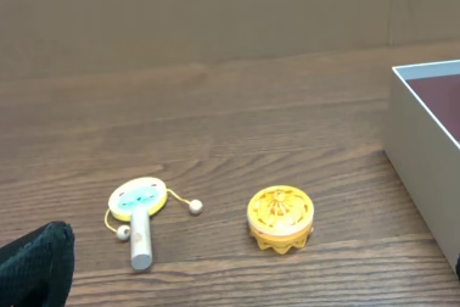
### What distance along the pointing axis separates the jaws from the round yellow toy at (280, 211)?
Close to 16.6 cm.

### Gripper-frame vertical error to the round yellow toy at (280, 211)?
Move the gripper 13.7 cm down.

